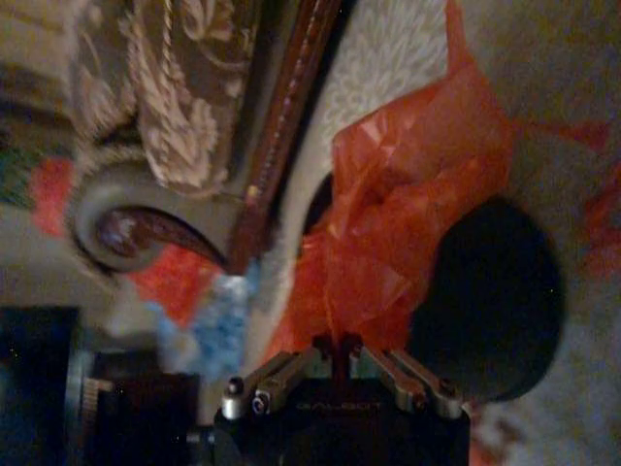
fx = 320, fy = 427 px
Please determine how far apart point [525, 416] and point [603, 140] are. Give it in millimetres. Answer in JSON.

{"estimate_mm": 271}

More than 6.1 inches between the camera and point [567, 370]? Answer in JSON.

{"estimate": true}

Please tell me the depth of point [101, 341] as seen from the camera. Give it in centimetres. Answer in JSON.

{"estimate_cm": 210.3}

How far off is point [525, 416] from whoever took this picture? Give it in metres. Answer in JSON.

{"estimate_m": 0.411}

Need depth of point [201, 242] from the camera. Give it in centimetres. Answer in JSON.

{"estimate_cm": 101.2}

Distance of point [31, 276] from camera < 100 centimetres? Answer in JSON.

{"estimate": false}

